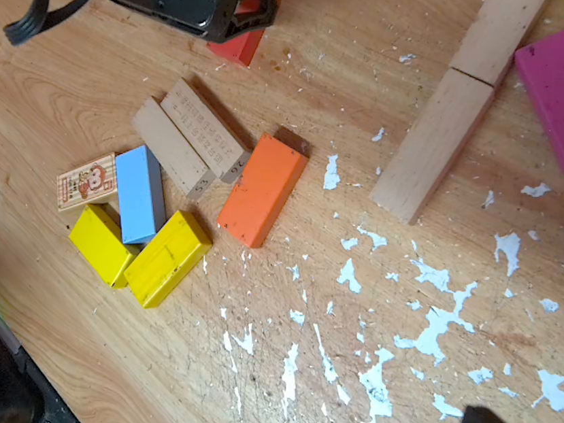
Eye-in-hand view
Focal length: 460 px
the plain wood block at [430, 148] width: 1in
